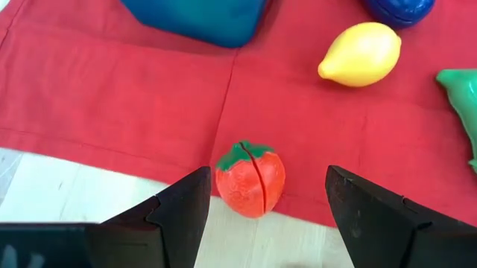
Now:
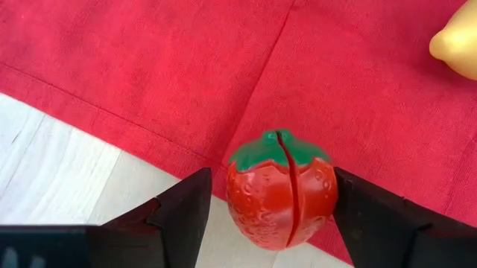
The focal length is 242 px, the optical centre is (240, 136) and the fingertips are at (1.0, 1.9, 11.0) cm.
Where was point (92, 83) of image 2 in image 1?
[110, 136]
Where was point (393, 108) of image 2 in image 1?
[311, 113]
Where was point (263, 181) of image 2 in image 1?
[240, 173]
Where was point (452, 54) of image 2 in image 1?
[330, 75]
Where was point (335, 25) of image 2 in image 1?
[263, 70]
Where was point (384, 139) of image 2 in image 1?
[309, 133]
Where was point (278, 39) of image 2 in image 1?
[229, 85]
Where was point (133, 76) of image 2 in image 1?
[138, 126]
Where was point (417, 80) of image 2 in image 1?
[322, 93]
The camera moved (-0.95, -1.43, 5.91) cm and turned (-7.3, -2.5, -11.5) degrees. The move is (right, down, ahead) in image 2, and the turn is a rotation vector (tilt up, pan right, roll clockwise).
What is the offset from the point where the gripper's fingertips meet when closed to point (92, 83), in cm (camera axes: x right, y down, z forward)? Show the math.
Same point in image 1: (110, 136)
Lens distortion: small
Without the rotation = (110, 136) rotated by (7.3, 2.5, 11.5) degrees = (127, 81)
Shift in x = 127 - 92 = 35 px
Pixels from centre = 127 - 240 = -113 px
Depth = (focal length * move right - pixels from centre * move ahead) / shift = (242 * (-0.95) - (-113) * 5.91) / 35 = (-229.9 - (-667.83)) / 35 = 437.93 / 35 = 12.5 cm
Right of the camera = (x - centre x) * depth / focal length = (92 - 240) * 12.5 / 242 = -7.6 cm
Down from the camera = (y - centre y) * depth / focal length = (83 - 136) * 12.5 / 242 = -2.7 cm
Offset = (right, down, depth) - fingertips = (-7.6, -2.7, 12.5) - (1.0, 1.9, 11.0) = (-8.6, -4.6, 1.5) cm
Between the fingers? no
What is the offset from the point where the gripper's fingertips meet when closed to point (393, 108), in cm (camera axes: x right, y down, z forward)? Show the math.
Same point in image 1: (311, 113)
Lens distortion: small
Without the rotation = (311, 113) rotated by (7.3, 2.5, 11.5) degrees = (330, 97)
Shift in x = 330 - 393 = -63 px
Pixels from centre = 330 - 240 = 90 px
Depth = (focal length * move right - pixels from centre * move ahead) / shift = (242 * (-0.95) - 90 * 5.91) / (-63) = (-229.9 - 531.9) / (-63) = -761.8 / (-63) = 12.1 cm
Right of the camera = (x - centre x) * depth / focal length = (393 - 240) * 12.1 / 242 = 7.6 cm
Down from the camera = (y - centre y) * depth / focal length = (108 - 136) * 12.1 / 242 = -1.4 cm
Offset = (right, down, depth) - fingertips = (7.6, -1.4, 12.1) - (1.0, 1.9, 11.0) = (6.6, -3.3, 1.1) cm
Between the fingers? no
